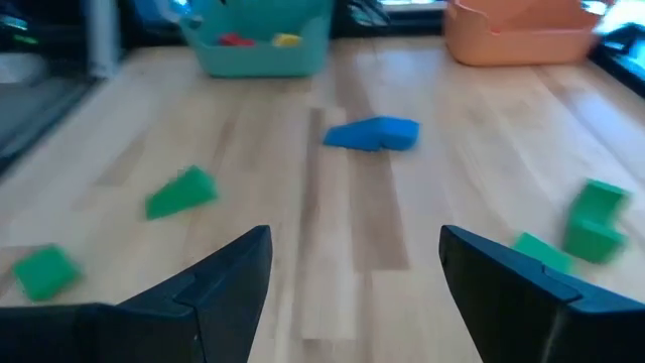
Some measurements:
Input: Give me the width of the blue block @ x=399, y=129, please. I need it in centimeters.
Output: 3.7 centimeters
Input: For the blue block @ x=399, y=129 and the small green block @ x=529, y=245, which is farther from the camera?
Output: the blue block
